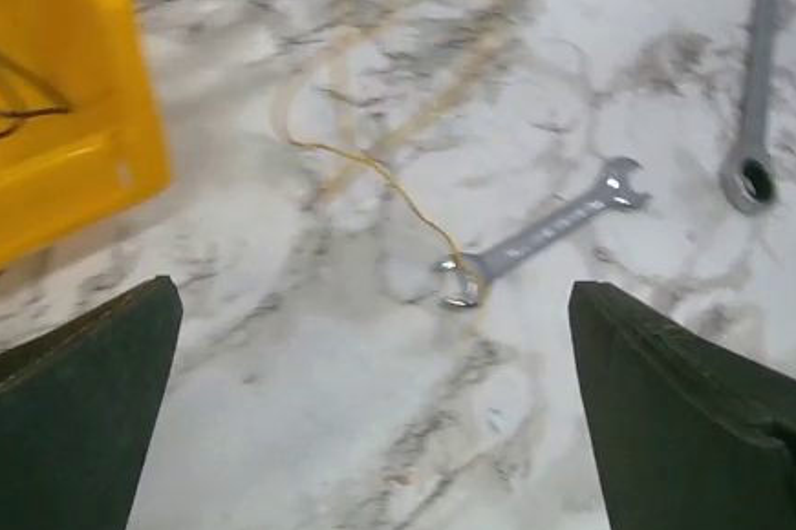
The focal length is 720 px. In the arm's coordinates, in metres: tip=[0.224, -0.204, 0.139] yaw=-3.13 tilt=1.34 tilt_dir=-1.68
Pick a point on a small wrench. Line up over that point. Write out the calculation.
Small wrench: at (542, 236)
Going straight down, the gripper lands at: (227, 400)
Error right in the picture ≈ 0.140 m
Error up in the picture ≈ 0.086 m
Picture right, in the arm's axes = (cos(yaw), sin(yaw)) = (cos(-3.13), sin(-3.13)) = (-1.000, -0.012)
Picture up, in the arm's axes = (-sin(yaw), cos(yaw)) = (0.012, -1.000)
Move = error right × picture right + error up × picture up = 0.140 × (-1.000, -0.012) + 0.086 × (0.012, -1.000) = (-0.139, -0.088) m
Target = tip + move = (0.224, -0.204) + (-0.139, -0.088) = (0.085, -0.292) m
Length of the move = √((-0.139)² + (-0.088)²) = 0.165 m
Lined up before moving (within 0.02 m)? 0.165 ≥ 0.02, so no
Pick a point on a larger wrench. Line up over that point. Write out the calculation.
Larger wrench: at (752, 94)
Going straight down, the gripper lands at: (227, 400)
Error right in the picture ≈ 0.318 m
Error up in the picture ≈ 0.218 m
Picture right, in the arm's axes = (cos(yaw), sin(yaw)) = (cos(-3.13), sin(-3.13)) = (-1.000, -0.012)
Picture up, in the arm's axes = (-sin(yaw), cos(yaw)) = (0.012, -1.000)
Move = error right × picture right + error up × picture up = 0.318 × (-1.000, -0.012) + 0.218 × (0.012, -1.000) = (-0.315, -0.222) m
Target = tip + move = (0.224, -0.204) + (-0.315, -0.222) = (-0.091, -0.426) m
Length of the move = √((-0.315)² + (-0.222)²) = 0.385 m
Lined up before moving (within 0.02 m)? 0.385 ≥ 0.02, so no
